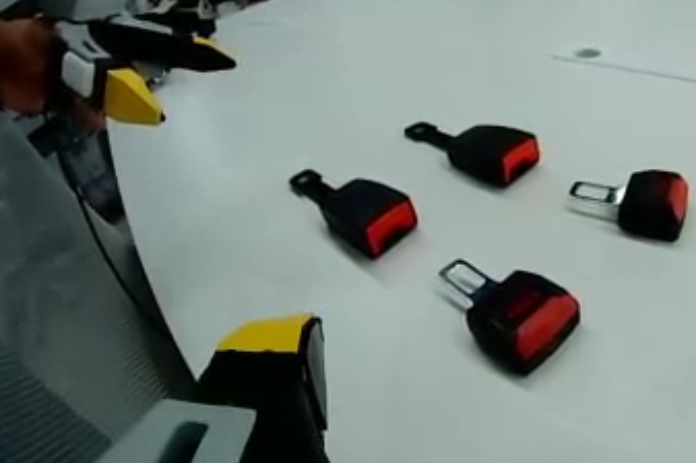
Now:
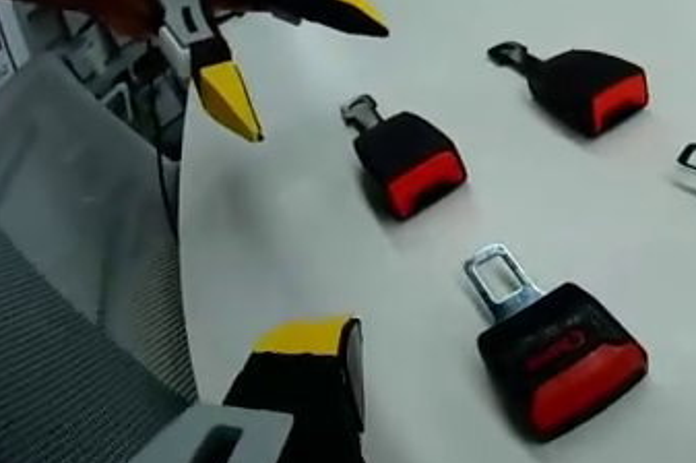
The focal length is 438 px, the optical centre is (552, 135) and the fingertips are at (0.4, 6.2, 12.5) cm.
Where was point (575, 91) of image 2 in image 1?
[487, 154]
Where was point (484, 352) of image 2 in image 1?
[471, 324]
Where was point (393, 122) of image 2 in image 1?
[349, 188]
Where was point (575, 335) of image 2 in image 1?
[533, 295]
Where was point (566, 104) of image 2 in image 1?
[479, 165]
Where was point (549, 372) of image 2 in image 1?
[523, 318]
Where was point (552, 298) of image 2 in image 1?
[509, 281]
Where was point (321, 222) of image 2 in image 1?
[304, 269]
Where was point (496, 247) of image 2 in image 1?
[457, 258]
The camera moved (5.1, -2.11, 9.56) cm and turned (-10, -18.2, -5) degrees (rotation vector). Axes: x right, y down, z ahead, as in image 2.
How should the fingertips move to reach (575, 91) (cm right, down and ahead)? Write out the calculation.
Match in image 1: (487, 154)
Lens distortion: small
Without the rotation = (487, 154) rotated by (10, 18.2, 5) degrees = (630, 77)
Shift in x = 630 - 575 = 55 px
Pixels from centre = 630 - 552 = 78 px
Depth = (focal length * move right - pixels from centre * move ahead) / shift = (438 * 5.1 - 78 * 9.56) / 55 = (2233.8 - 745.68) / 55 = 1488.12 / 55 = 27.1 cm
Right of the camera = (x - centre x) * depth / focal length = (575 - 552) * 27.1 / 438 = 1.4 cm
Down from the camera = (y - centre y) * depth / focal length = (91 - 135) * 27.1 / 438 = -2.7 cm
Offset = (right, down, depth) - fingertips = (1.4, -2.7, 27.1) - (0.4, 6.2, 12.5) = (1.0, -8.9, 14.6) cm
Would closing now pinch that exact spot? no
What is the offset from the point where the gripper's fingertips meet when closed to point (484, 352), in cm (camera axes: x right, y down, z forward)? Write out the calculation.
Match in image 1: (471, 324)
Lens distortion: large, but it mostly cancels out here
Without the rotation = (471, 324) rotated by (10, 18.2, 5) degrees = (600, 236)
Shift in x = 600 - 484 = 116 px
Pixels from centre = 600 - 552 = 48 px
Depth = (focal length * move right - pixels from centre * move ahead) / shift = (438 * 5.1 - 48 * 9.56) / 116 = (2233.8 - 458.88) / 116 = 1774.92 / 116 = 15.3 cm
Right of the camera: about -2.7 cm
Down from the camera: about 8.4 cm
Offset = (right, down, depth) - fingertips = (-2.7, 8.4, 15.3) - (0.4, 6.2, 12.5) = (-3.1, 2.2, 2.8) cm
Would closing now pinch that exact spot? no
